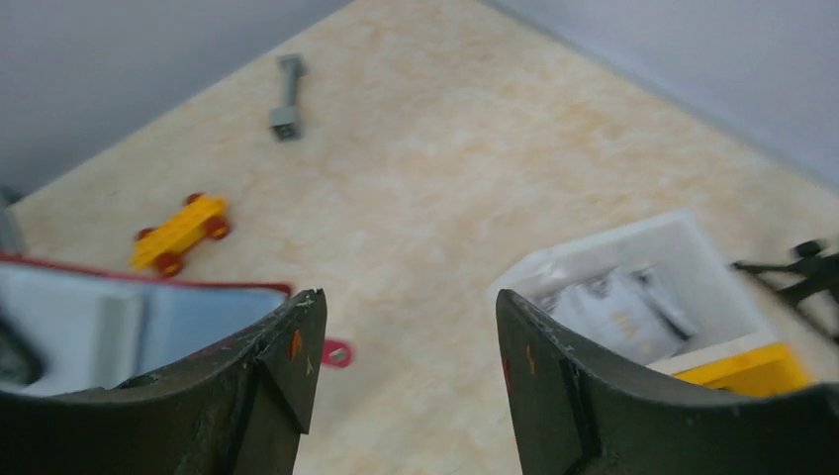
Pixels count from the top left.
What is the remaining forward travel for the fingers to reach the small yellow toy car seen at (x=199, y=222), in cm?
Around 24.1 cm to go.
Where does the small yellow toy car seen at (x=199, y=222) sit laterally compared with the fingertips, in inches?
Maybe 9.5 in to the left.
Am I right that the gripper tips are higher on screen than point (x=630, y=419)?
Yes.
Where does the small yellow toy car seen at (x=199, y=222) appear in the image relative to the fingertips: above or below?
The small yellow toy car seen at (x=199, y=222) appears above the fingertips in the image.
